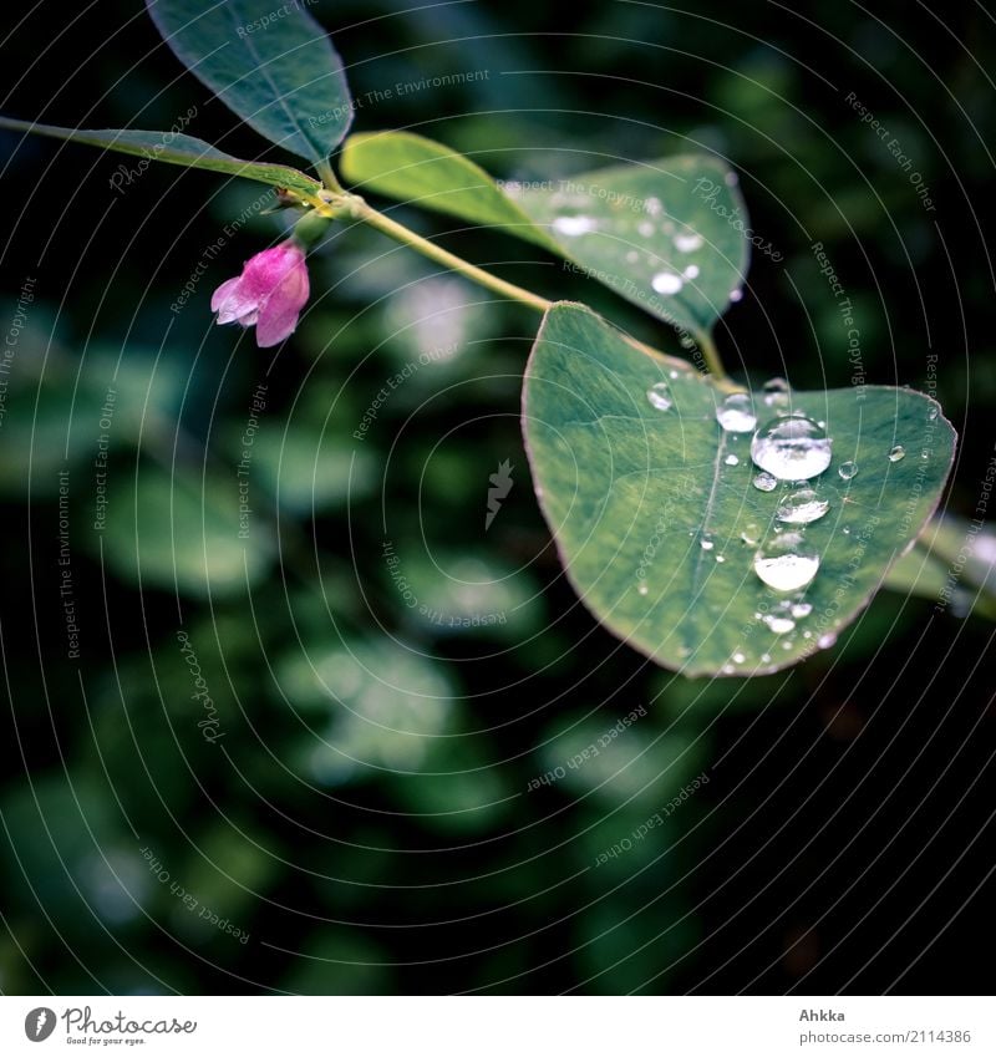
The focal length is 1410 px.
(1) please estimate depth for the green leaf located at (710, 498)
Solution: 8.3cm.
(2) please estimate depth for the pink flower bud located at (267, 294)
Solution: 8.8cm.
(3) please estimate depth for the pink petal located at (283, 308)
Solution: 8.8cm.
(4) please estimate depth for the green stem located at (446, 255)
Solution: 8.8cm.
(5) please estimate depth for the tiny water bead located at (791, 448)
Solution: 8.6cm.
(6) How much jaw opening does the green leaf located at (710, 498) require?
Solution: 2.2cm.
